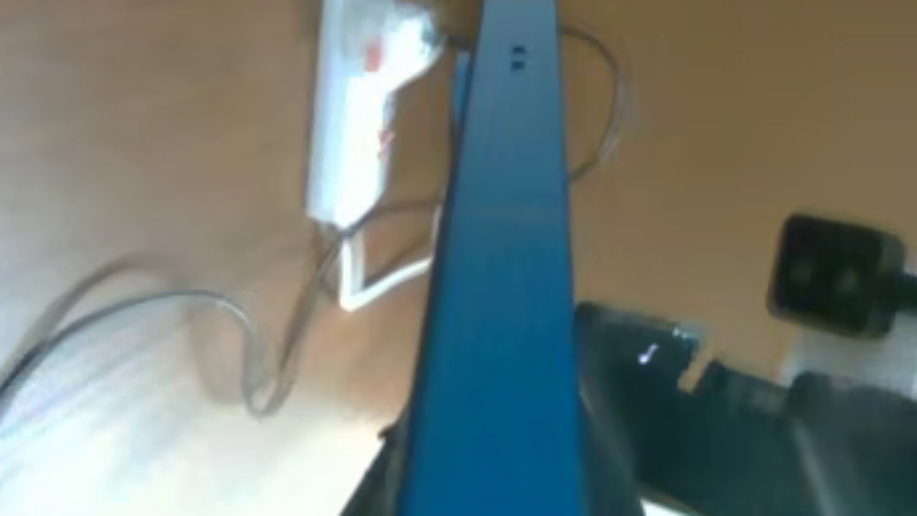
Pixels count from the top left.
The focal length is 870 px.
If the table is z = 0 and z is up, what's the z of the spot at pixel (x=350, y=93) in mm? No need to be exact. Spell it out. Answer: Twenty-three millimetres
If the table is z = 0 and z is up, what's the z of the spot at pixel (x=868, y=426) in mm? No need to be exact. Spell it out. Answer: Three hundred nine millimetres
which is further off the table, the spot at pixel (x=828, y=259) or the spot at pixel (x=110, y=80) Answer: The spot at pixel (x=828, y=259)
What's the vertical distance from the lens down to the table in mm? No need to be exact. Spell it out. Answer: Two hundred fifty-two millimetres
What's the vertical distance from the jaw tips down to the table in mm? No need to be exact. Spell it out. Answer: Two hundred thirty-six millimetres
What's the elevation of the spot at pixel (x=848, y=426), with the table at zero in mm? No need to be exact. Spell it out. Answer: Three hundred three millimetres
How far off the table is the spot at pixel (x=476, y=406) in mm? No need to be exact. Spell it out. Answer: Two hundred thirty-five millimetres
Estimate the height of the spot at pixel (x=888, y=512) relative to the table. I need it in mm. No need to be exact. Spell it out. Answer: Three hundred nineteen millimetres
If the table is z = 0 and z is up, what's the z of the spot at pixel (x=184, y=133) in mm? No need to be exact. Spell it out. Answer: Zero millimetres
